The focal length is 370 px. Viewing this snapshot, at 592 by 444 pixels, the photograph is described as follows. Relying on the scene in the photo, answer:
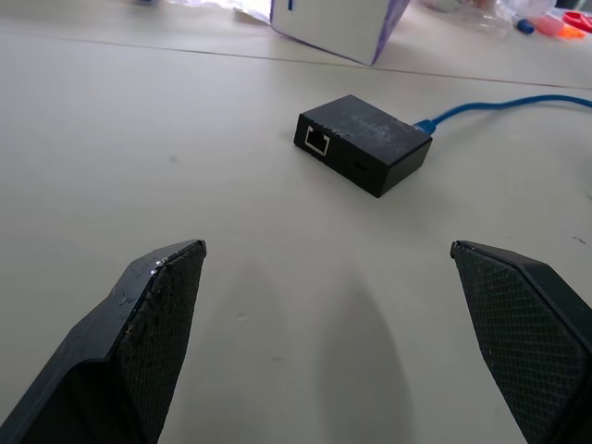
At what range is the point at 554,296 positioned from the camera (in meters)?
0.07

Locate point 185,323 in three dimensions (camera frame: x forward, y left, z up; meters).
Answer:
(0.083, 0.025, -0.022)

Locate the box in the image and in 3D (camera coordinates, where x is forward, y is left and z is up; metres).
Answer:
(366,142), at (0.166, -0.032, 0.038)

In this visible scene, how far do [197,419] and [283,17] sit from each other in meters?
0.28

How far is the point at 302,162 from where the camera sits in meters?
0.18

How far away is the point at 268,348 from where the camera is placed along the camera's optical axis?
0.10 m

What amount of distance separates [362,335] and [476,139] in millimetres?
168

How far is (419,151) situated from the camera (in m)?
0.17

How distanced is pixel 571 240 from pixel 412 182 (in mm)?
75

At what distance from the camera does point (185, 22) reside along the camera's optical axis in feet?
0.91

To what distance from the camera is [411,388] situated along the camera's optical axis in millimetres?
101

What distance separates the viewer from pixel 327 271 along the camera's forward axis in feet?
0.42

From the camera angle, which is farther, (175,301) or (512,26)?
(512,26)

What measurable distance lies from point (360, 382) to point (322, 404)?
1.3cm

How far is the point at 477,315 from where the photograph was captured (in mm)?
88

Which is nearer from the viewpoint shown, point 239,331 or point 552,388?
point 552,388

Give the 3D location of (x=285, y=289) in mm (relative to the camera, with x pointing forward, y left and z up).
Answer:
(119, 3, -21)

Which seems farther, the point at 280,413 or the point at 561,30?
the point at 561,30
